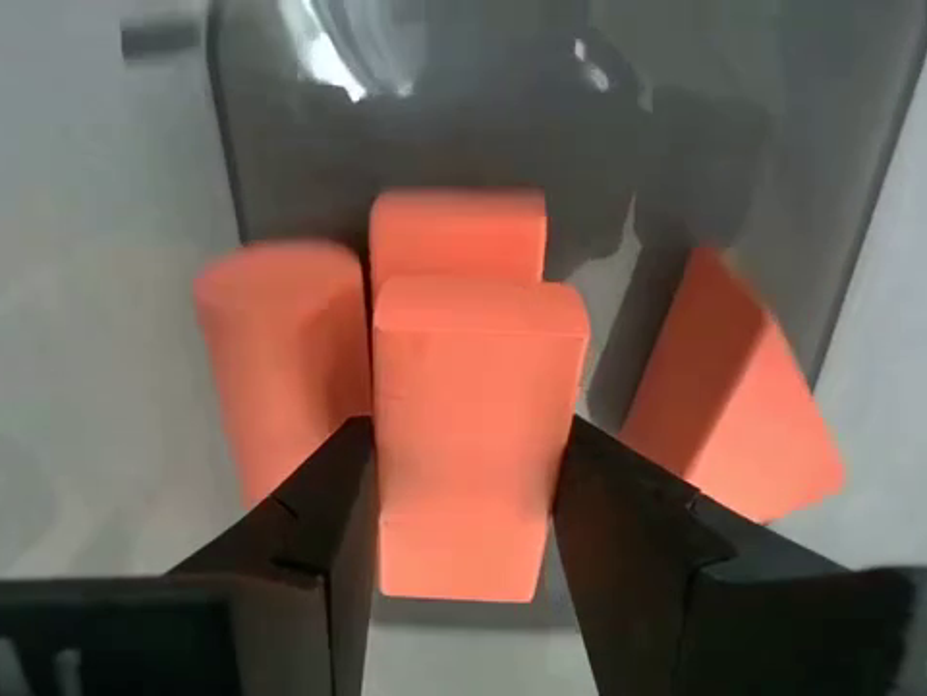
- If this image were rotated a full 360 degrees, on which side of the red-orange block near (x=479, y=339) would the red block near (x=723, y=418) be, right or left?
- right
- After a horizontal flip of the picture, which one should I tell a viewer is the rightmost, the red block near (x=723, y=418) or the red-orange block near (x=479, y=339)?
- the red-orange block
